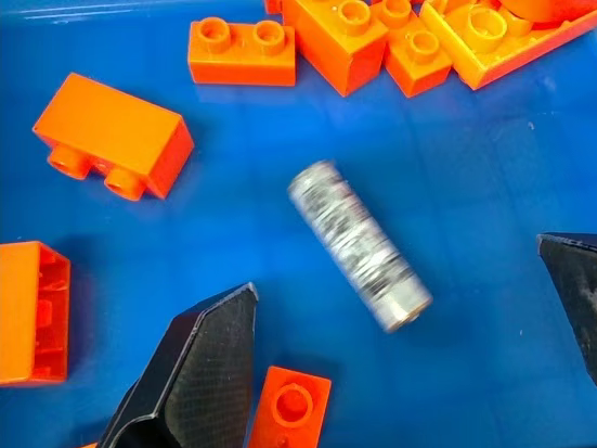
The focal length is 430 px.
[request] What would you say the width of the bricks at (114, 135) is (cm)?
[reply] Looks like 2.3 cm.
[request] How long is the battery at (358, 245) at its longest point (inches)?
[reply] 2.0 in.
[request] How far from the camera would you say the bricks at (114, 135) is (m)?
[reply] I'd estimate 0.112 m.
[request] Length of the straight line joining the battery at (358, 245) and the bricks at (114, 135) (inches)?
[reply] 2.8 in
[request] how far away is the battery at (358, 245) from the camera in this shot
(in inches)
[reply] Maybe 4.5 in.
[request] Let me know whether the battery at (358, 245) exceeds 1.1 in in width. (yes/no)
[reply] No.
